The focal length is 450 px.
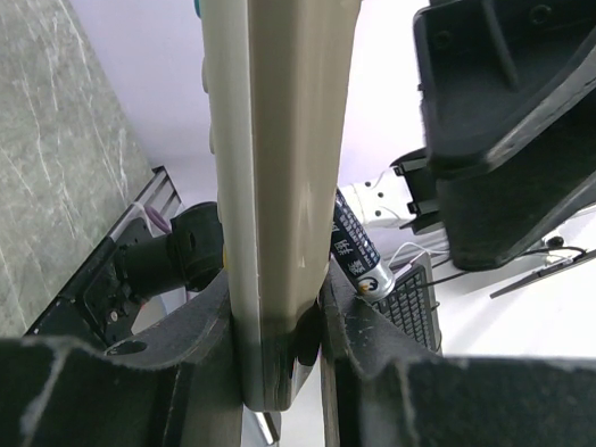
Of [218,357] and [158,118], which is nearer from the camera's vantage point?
[218,357]

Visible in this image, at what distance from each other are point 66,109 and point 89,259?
0.595ft

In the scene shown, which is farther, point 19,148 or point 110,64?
point 110,64

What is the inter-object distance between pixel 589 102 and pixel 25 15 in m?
0.548

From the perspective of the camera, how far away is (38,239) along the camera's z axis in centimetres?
38.4

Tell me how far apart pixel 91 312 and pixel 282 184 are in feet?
1.268

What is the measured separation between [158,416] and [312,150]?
1.97 inches

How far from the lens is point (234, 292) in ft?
0.322

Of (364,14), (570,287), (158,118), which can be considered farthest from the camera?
(570,287)

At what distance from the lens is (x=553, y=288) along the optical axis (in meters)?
0.930

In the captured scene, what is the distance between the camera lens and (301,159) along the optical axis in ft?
0.263

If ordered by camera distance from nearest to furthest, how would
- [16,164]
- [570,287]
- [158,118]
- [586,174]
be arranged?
[586,174] → [16,164] → [158,118] → [570,287]

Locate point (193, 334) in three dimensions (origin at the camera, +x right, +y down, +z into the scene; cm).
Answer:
(-2.0, 2.2, 8.8)

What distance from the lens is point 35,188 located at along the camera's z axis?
0.402 meters

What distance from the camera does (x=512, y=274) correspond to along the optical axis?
2.849 feet

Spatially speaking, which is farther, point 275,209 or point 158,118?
point 158,118

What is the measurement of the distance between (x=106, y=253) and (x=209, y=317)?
42.1 centimetres

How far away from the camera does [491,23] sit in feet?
0.446

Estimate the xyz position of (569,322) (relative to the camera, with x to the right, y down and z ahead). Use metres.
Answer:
(0.568, 0.207, 0.918)

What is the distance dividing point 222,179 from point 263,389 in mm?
59

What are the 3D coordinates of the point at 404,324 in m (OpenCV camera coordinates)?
(0.197, 0.187, 0.824)

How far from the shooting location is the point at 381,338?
3.29 inches

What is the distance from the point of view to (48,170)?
0.431 meters
